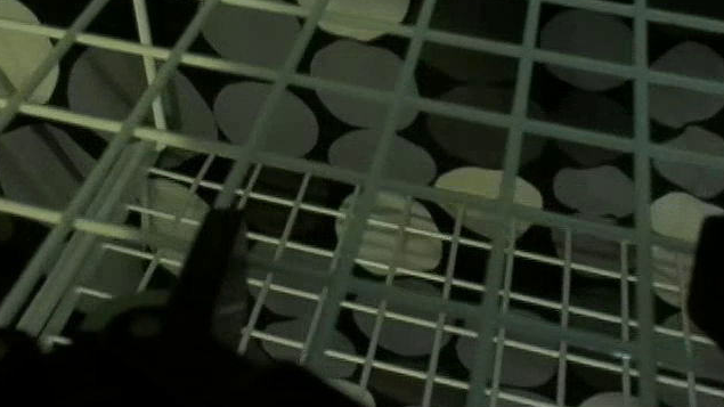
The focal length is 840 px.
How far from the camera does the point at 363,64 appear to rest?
401mm

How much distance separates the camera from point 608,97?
388mm

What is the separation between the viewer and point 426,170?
42.2 centimetres

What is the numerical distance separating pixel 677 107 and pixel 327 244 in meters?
0.191

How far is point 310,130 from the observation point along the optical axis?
0.423m

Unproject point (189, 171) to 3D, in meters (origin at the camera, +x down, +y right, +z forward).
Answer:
(-0.017, -0.094, 0.451)

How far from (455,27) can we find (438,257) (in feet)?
0.439

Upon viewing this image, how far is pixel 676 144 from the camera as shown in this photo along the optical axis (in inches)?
15.57

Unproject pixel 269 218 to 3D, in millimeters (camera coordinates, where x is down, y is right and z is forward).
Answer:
(8, -51, 462)

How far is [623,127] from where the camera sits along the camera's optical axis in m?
0.394

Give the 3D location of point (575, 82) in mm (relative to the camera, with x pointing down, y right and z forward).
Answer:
(-56, 98, 390)

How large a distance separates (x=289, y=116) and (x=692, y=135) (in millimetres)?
191

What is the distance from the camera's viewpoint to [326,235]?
1.507 ft

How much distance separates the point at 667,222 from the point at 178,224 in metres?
0.255

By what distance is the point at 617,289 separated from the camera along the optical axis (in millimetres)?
447

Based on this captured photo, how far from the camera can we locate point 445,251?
1.500ft
